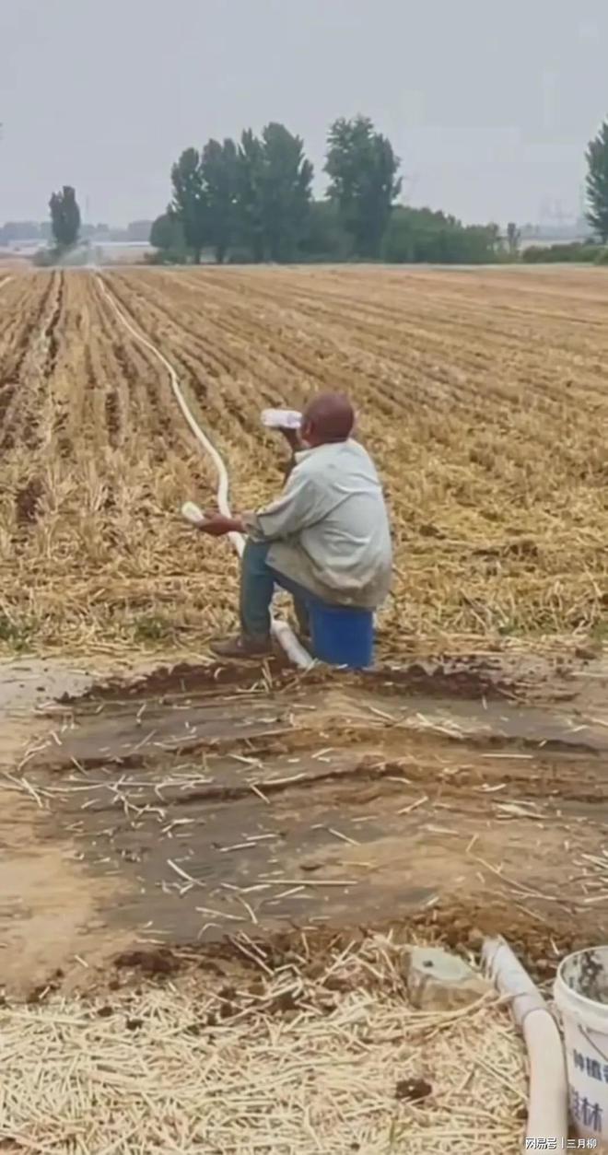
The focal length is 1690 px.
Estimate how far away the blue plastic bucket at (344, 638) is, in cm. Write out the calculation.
Endpoints: (308, 600), (369, 667)
Real size ≈ 36.8 cm
Apparent size = sqrt((369 - 308)^2 + (667 - 600)^2) = 91 px
Depth = focal length * real size / apparent size = 1690 * 36.8 / 91 = 683.4 cm
